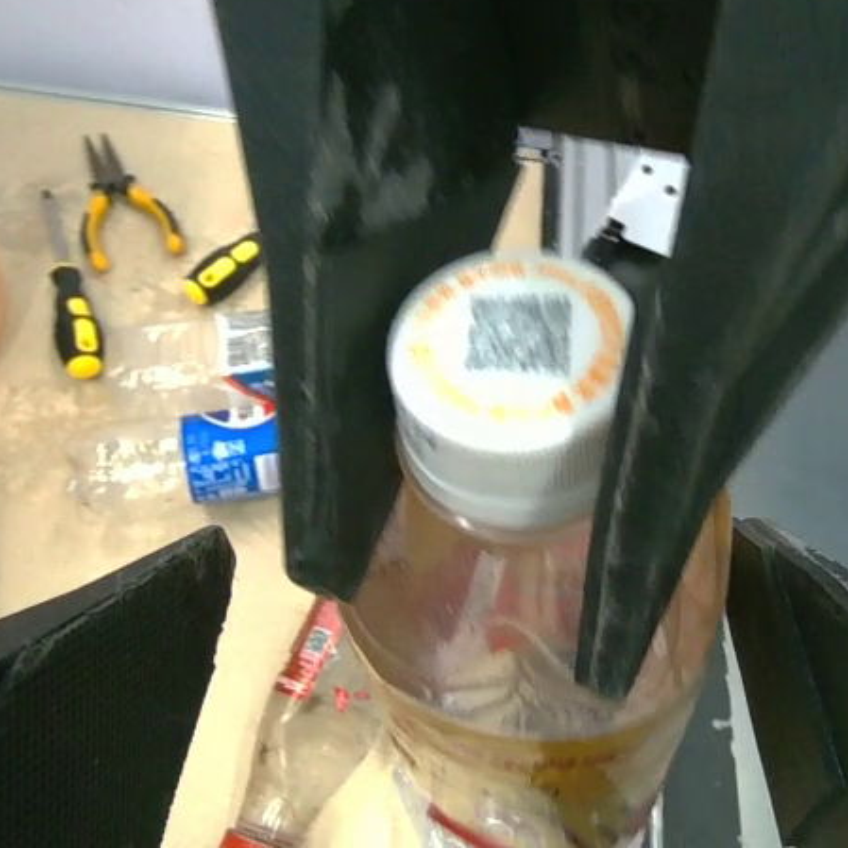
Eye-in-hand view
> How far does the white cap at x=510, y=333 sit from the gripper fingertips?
6.9 cm
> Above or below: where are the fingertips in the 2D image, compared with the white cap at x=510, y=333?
below
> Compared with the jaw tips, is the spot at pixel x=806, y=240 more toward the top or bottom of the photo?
top
